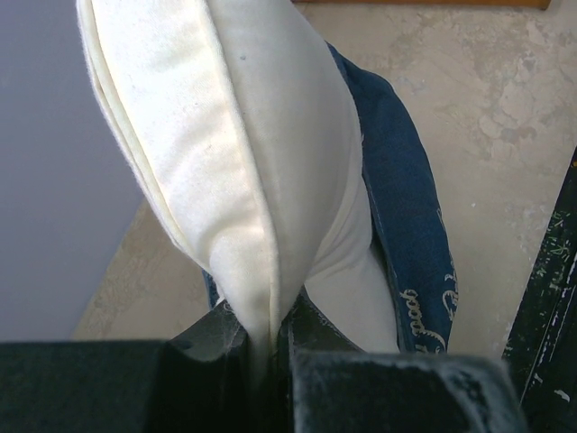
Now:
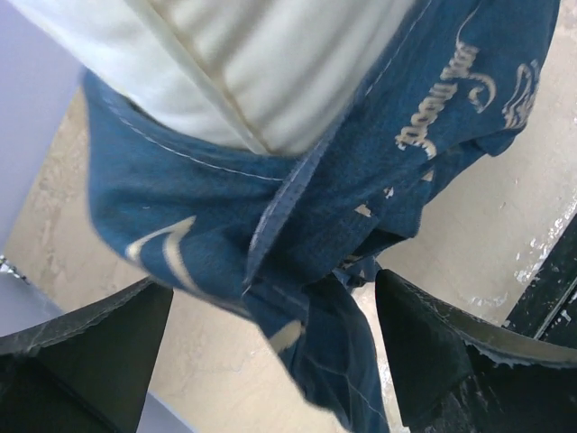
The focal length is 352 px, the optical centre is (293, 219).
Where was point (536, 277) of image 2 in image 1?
[507, 348]
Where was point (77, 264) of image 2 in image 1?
hidden
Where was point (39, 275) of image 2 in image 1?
hidden
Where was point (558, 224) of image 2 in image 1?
[513, 302]
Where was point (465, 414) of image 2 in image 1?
on the gripper
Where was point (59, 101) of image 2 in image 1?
[116, 235]
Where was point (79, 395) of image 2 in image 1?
on the gripper
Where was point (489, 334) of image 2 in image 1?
on the gripper
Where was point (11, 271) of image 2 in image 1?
hidden
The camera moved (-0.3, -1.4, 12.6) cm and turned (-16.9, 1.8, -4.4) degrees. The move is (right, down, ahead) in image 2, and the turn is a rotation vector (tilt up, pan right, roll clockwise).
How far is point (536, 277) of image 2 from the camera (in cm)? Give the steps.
Same point in image 1: (507, 348)
Lens distortion: small
Corrected for the turn = (507, 348) rotated by (16.9, -1.8, 4.4) degrees = (473, 252)
Disparity in x = 473 - 536 = -63 px
Pixels from centre = 473 - 293 = 180 px
Depth = (focal length * move right - pixels from centre * move ahead) / disparity = (352 * (-0.3) - 180 * 12.6) / (-63) = (-105.6 - 2268) / (-63) = -2373.6 / (-63) = 37.7 cm
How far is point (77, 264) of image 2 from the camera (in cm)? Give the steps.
Same point in image 1: hidden, so can't triangulate
Estimated depth: about 55.9 cm
